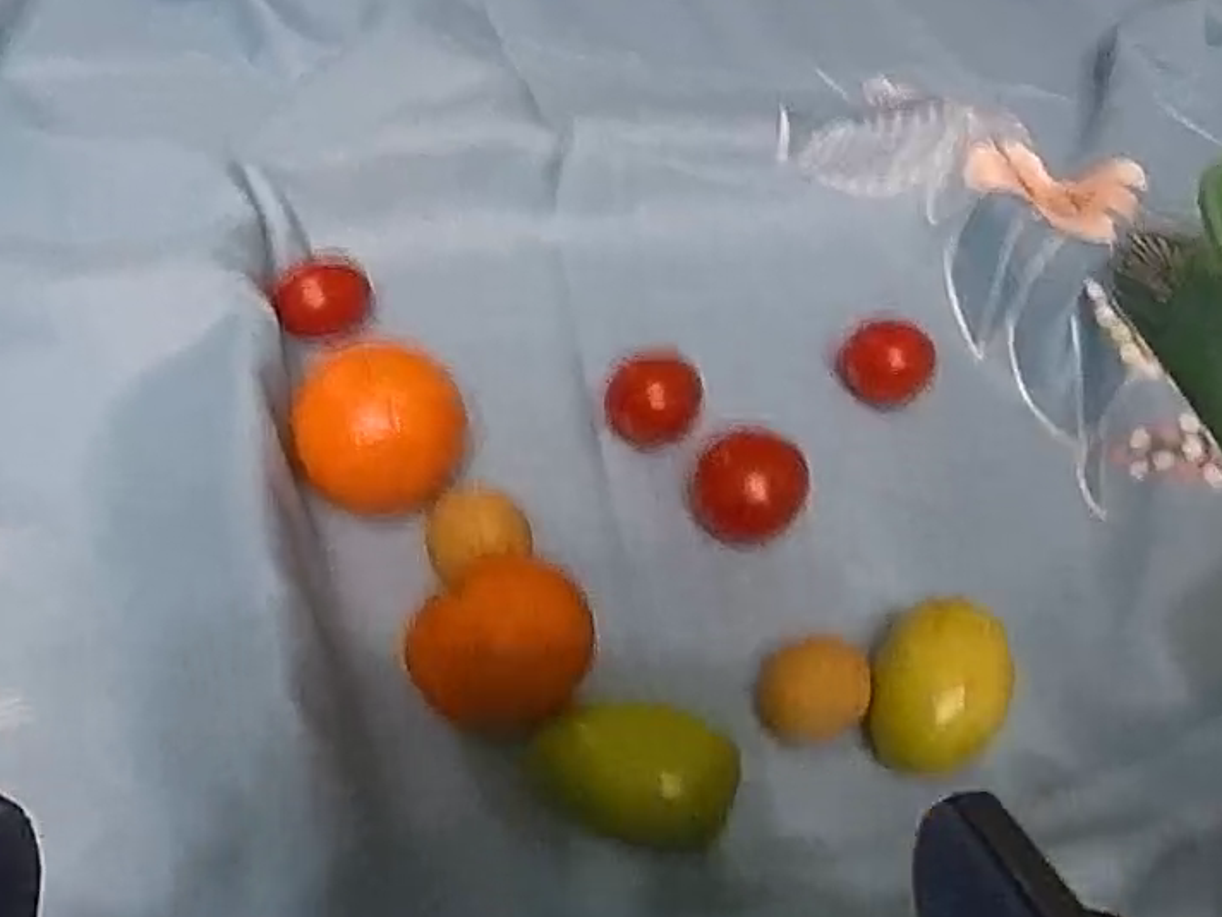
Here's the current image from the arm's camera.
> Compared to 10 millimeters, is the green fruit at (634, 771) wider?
yes
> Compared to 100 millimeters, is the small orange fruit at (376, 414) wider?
no
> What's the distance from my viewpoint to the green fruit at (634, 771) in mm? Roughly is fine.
around 207 millimeters
